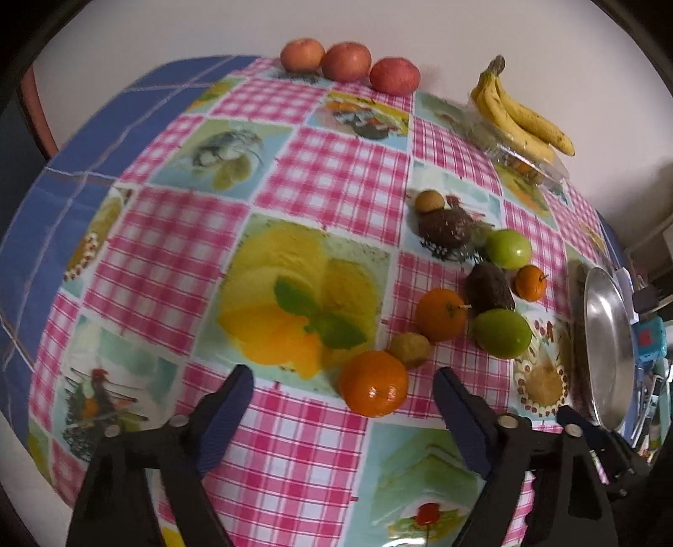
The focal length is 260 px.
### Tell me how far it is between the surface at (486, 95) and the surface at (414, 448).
About 39.9 cm.

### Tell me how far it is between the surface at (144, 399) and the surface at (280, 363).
About 10.2 cm.

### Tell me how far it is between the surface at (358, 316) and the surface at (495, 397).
About 13.4 cm.

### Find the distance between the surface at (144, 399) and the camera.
About 12.6 cm.

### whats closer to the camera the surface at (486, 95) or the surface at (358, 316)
The surface at (358, 316).

